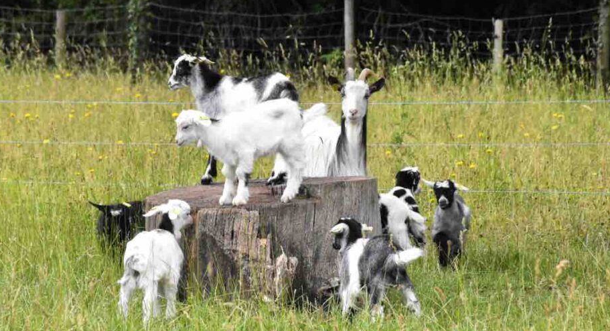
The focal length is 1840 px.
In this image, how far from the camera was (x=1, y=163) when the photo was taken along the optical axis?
17.0 m

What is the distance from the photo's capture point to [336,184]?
456 inches

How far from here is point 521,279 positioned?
1234cm

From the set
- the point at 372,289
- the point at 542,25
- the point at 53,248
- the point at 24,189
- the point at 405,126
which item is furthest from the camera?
the point at 542,25

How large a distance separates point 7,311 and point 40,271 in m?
1.70

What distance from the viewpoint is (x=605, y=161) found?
16.8 metres

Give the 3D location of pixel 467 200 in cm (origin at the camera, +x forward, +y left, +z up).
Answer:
(1602, -141, -31)

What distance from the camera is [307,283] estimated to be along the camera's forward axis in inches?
449

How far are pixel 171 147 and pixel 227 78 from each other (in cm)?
510

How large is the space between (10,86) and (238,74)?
401cm

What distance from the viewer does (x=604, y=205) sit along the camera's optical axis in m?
15.6

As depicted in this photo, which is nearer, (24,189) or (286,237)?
(286,237)

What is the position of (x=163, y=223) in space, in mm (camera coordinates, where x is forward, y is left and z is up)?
(10530, 813, -332)

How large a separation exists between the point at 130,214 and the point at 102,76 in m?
11.9

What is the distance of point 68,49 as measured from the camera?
35498 millimetres

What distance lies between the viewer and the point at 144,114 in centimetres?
2048

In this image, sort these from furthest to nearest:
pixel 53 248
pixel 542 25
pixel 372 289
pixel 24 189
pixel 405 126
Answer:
pixel 542 25, pixel 405 126, pixel 24 189, pixel 53 248, pixel 372 289

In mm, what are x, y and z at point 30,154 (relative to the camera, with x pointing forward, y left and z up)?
(17300, 2581, 104)

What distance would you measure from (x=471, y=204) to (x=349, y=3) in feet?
31.3

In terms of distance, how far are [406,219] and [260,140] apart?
2753 mm

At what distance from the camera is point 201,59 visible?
1228 centimetres

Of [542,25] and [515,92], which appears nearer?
[515,92]
